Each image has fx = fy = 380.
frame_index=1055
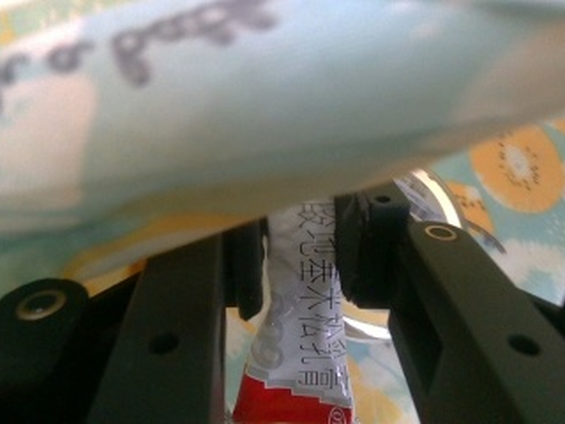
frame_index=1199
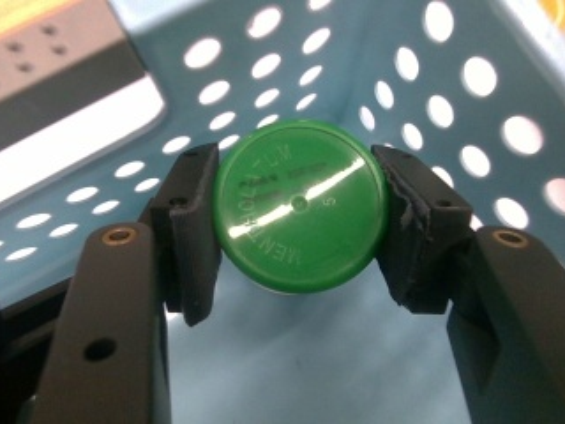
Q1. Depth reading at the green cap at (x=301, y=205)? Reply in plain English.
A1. 80 millimeters, roughly.

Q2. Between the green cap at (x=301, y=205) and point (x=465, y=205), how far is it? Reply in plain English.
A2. Looks like 33 millimeters.

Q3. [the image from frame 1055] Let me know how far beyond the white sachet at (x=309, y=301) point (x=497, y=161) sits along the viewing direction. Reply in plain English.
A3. It's 85 millimeters deeper.

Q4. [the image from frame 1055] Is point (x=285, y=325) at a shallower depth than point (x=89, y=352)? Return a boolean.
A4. false

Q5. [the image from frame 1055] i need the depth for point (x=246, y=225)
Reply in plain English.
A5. Close to 84 millimeters.

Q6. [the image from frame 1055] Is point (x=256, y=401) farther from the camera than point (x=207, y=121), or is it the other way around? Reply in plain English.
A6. Farther: point (x=256, y=401)

